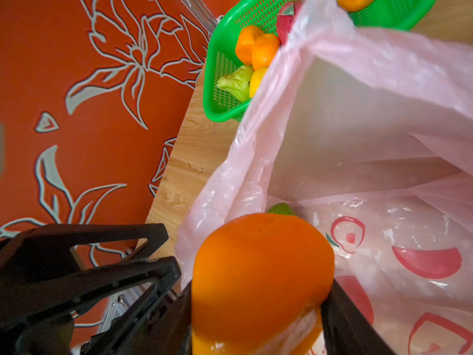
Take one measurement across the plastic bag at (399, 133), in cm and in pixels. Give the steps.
Actual size ~ 11.3 cm
Edges: (360, 310), (422, 35)
Size in the image = sqrt((422 - 360)**2 + (310 - 35)**2) = 282 px
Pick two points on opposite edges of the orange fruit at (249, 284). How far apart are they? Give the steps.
Actual size ~ 5.4 cm
Edges: (192, 284), (331, 284)
Size in the image = 331 - 192 = 139 px
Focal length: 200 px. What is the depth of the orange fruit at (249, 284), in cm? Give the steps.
Depth = focal length * actual size / size in the image = 200 * 5.4 / 139 = 7.8 cm
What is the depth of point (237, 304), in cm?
6.9
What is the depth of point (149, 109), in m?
0.582
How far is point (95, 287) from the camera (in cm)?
10.1
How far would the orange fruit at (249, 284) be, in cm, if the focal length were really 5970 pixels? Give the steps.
Depth = focal length * actual size / size in the image = 5970 * 5.4 / 139 = 231.9 cm
